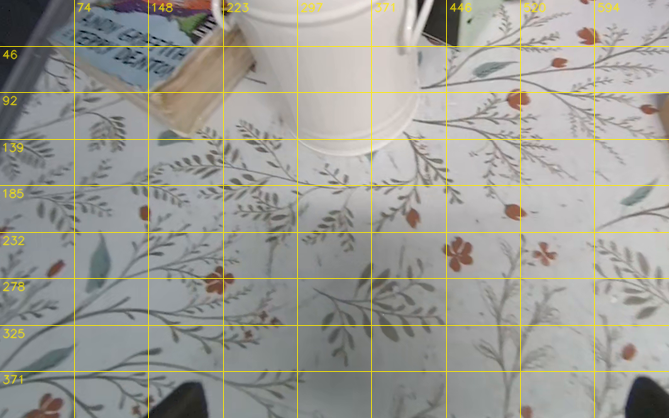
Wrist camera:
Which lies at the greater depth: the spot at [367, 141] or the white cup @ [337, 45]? spot at [367, 141]
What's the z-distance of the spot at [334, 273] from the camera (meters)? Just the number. 0.231
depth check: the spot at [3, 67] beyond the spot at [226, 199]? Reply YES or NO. YES
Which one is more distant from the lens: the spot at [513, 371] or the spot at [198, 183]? spot at [198, 183]
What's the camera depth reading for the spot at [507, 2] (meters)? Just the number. 0.280
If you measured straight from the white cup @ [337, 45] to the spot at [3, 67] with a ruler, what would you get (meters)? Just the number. 0.353
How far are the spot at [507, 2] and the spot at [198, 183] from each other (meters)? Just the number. 0.240
